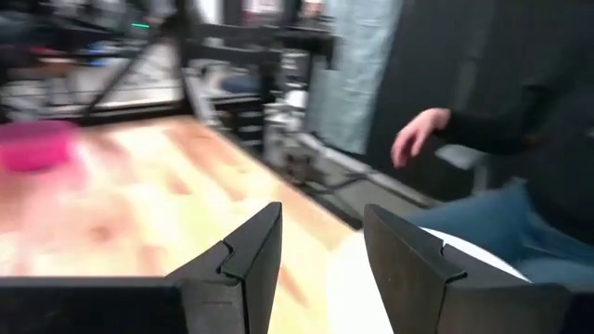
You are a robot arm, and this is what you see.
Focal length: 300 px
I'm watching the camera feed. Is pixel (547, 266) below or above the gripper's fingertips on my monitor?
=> below
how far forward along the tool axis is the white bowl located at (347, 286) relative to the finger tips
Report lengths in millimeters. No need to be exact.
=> roughly 126 mm
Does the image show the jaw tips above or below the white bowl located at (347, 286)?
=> above
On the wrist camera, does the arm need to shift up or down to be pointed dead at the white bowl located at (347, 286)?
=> down
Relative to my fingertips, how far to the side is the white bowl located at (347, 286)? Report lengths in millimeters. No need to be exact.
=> right 34 mm
